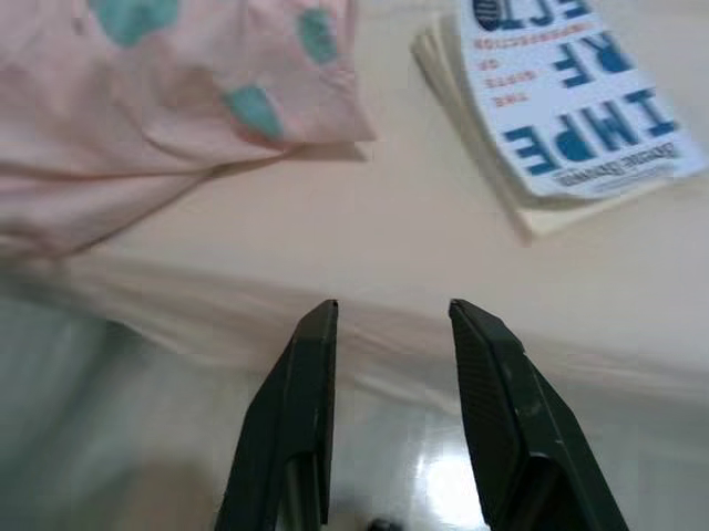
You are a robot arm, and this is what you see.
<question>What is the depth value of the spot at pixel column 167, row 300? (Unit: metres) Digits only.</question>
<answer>0.365</answer>
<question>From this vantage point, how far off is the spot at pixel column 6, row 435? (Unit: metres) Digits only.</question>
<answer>0.845</answer>
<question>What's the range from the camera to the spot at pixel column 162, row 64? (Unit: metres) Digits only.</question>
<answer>0.256</answer>
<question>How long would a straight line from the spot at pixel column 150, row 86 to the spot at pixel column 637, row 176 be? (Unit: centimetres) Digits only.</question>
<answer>32.6</answer>
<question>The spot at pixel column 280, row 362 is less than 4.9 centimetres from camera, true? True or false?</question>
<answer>False.</answer>
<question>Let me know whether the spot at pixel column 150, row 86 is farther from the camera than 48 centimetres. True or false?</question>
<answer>False.</answer>
